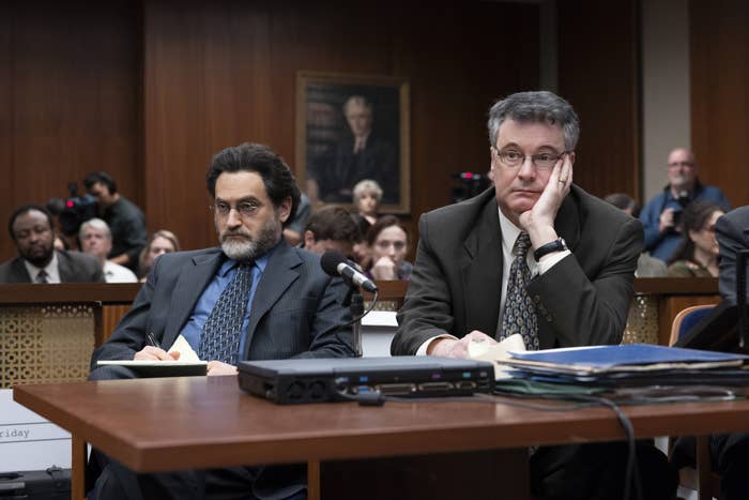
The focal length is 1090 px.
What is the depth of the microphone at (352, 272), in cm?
229.3
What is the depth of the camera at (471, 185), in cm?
730.1
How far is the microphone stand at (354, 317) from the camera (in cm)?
222.7
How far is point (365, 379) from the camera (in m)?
1.700
